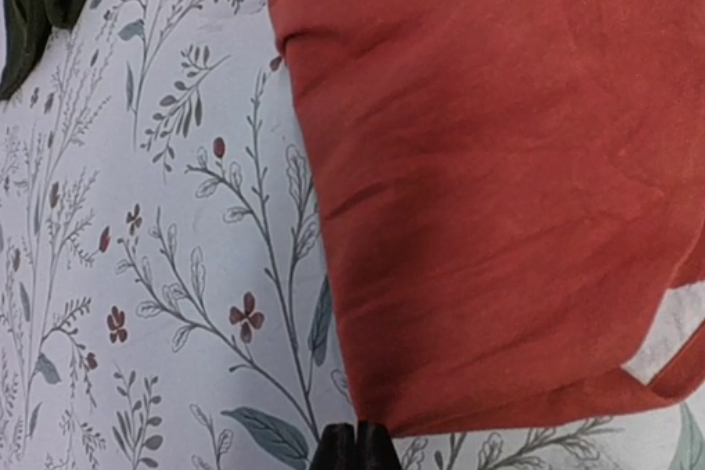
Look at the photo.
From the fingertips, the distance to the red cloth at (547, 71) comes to 90mm.
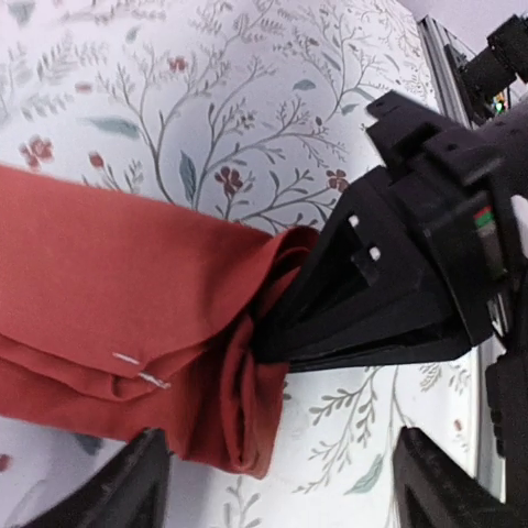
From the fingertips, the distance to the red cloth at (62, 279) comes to 96mm.
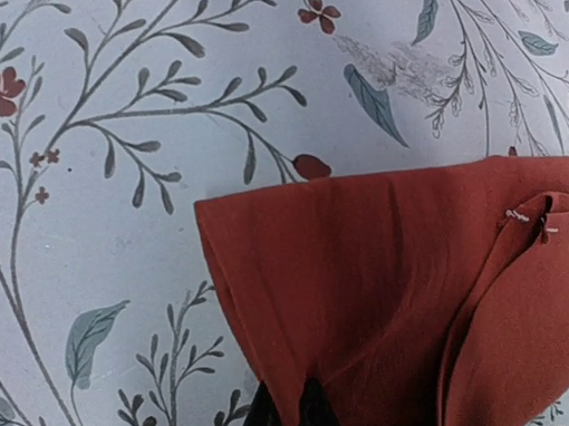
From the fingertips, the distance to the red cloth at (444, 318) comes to 51mm.
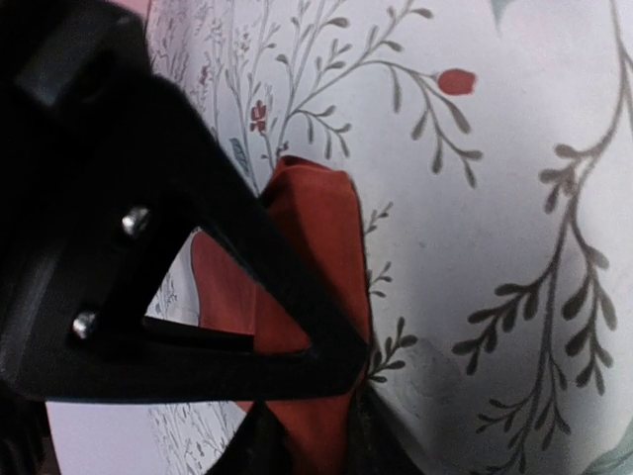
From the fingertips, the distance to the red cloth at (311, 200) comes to 61mm.
